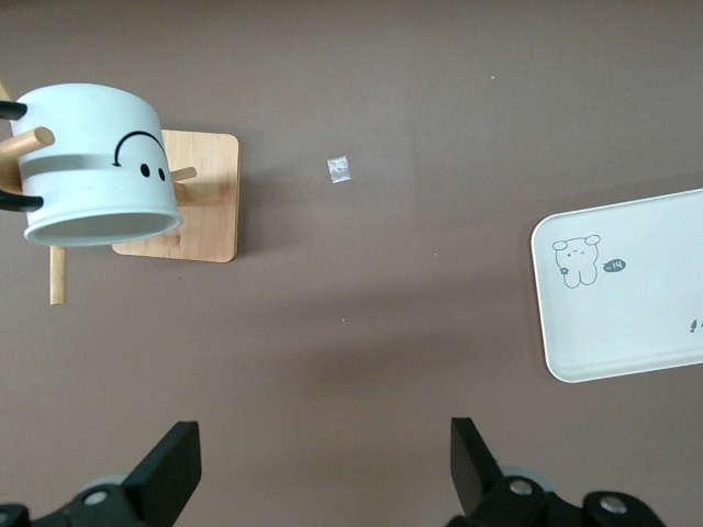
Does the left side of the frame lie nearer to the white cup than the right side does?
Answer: yes
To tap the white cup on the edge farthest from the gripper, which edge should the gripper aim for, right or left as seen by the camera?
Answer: left
